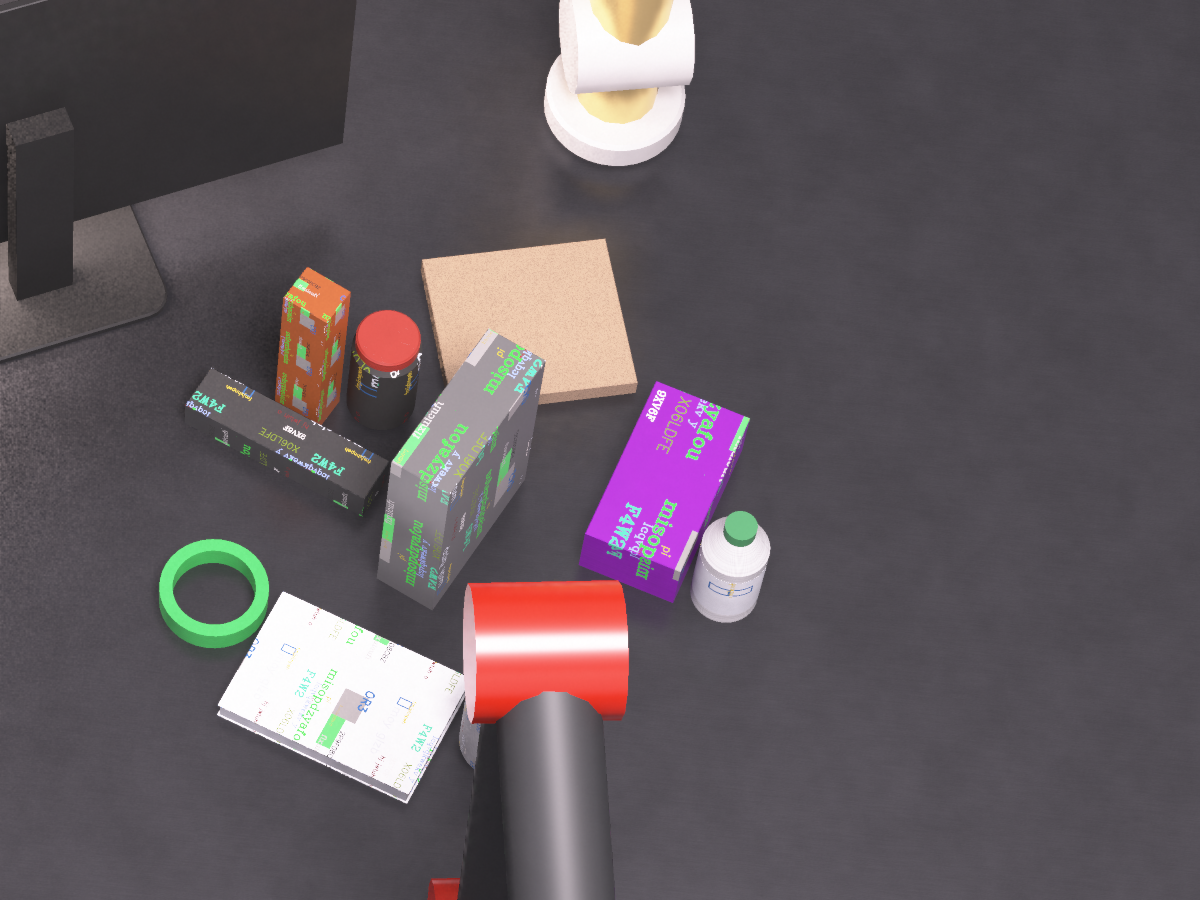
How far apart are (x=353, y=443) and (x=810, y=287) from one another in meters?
0.49

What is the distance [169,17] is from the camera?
4.34 m

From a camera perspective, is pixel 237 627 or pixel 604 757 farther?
pixel 237 627

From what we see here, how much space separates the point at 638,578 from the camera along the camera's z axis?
14.829 feet

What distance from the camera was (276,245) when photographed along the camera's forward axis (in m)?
4.68

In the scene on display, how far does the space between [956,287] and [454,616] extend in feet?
2.01

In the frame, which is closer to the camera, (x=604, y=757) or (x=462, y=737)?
(x=604, y=757)

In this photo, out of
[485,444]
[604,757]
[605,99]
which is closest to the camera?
[604,757]

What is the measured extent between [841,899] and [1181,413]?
0.62m

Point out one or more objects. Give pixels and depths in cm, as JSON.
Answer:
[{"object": "box", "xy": [286, 441], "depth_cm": 453.7}]

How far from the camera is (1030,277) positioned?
4.75 meters

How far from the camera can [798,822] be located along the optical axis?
4437 mm

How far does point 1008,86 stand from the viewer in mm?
4852

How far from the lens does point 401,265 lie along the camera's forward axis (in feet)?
15.36

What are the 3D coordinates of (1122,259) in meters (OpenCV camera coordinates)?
(0.507, -0.185, 4.766)

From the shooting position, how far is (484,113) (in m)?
4.78

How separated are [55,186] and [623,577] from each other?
63.2cm

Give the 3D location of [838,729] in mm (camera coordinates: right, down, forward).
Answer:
(218, 255, 4487)
